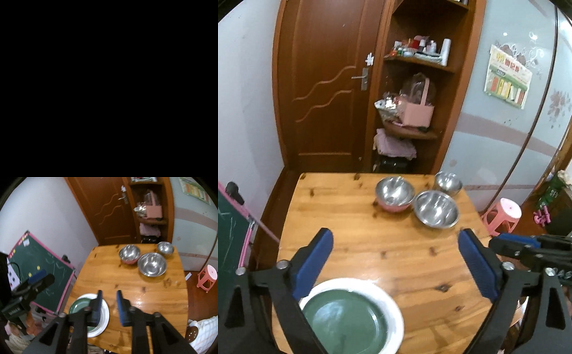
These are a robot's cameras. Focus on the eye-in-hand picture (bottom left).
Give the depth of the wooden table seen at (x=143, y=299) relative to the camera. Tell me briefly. Looking through the camera, the wooden table seen at (x=143, y=299) is about 33.4 centimetres away.
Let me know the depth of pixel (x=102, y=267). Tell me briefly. Pixel (x=102, y=267) has a depth from the camera of 52.6 centimetres.
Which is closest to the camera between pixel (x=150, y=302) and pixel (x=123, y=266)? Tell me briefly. Of pixel (x=150, y=302) and pixel (x=123, y=266), the camera is closer to pixel (x=150, y=302).
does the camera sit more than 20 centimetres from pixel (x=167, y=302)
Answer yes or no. yes
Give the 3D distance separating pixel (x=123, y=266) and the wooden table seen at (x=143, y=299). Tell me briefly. From pixel (x=123, y=266) to the wooden table seen at (x=143, y=299) it is 22.1 centimetres.
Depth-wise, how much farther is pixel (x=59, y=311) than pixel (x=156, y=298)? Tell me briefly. The difference in camera distance, pixel (x=59, y=311) minus pixel (x=156, y=298), is 30.1 centimetres.
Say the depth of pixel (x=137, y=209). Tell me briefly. Pixel (x=137, y=209) lies at roughly 86.6 centimetres from the camera.
